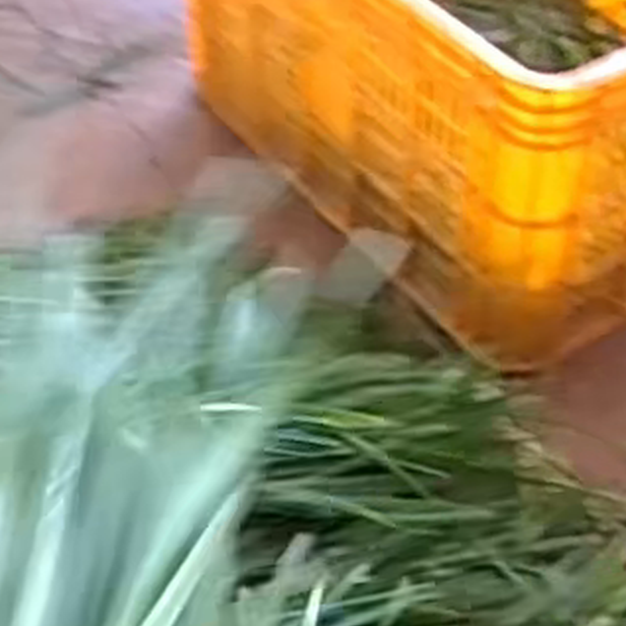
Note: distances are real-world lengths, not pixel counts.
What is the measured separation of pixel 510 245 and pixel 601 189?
0.269 ft

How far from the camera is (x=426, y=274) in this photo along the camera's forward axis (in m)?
1.04

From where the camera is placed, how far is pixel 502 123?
2.648 feet

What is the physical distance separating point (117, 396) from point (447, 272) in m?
0.36

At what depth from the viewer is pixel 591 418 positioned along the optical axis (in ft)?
3.45

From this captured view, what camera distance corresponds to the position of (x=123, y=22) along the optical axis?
1.33 metres

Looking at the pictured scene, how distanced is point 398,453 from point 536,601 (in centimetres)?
12.5

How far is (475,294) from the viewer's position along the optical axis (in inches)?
37.84

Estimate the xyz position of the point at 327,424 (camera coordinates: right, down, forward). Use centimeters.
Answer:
(1.0, 7.2, 74.5)

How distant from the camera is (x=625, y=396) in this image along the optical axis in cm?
102.4

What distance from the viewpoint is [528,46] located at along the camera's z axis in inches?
39.41

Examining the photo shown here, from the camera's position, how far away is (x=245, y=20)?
1.11m

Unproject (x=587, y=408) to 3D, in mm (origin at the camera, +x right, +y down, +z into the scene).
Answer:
(257, 89, 1060)

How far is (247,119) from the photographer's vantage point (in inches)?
46.25

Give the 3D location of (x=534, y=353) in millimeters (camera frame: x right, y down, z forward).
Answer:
(195, 35, 999)

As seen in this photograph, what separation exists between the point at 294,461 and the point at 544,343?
34.1 cm

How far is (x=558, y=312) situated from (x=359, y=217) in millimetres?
224
